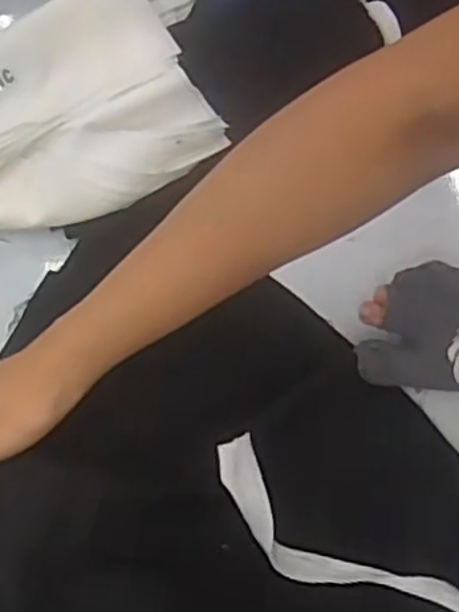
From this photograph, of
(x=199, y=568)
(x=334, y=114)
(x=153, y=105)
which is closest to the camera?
(x=334, y=114)

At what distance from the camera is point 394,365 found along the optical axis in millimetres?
544

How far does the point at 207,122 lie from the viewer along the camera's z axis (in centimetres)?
55.7

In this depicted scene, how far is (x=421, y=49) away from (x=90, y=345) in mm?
228

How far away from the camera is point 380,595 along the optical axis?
0.493m

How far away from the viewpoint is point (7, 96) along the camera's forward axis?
56.6cm

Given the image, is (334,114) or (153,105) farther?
(153,105)

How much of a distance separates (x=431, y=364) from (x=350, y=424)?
0.069 metres

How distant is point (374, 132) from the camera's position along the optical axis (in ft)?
1.089

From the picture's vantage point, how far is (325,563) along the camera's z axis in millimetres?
506

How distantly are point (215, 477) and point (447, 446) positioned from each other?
16.7 cm

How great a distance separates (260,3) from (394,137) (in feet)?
0.993

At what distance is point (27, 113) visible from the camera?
1.846 ft

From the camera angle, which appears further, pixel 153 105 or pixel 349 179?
pixel 153 105

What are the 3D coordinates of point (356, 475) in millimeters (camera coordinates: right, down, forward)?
(84, 109, 539)

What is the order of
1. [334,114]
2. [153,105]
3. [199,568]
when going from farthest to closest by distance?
[153,105], [199,568], [334,114]

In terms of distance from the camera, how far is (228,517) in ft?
1.578

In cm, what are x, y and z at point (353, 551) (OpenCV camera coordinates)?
(7.8, 15.2, 52.6)

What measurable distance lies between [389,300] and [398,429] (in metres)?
0.086

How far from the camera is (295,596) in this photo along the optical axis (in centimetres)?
49.6

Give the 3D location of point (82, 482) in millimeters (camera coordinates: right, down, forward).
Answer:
(-81, 95, 445)

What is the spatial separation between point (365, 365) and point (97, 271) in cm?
20.7
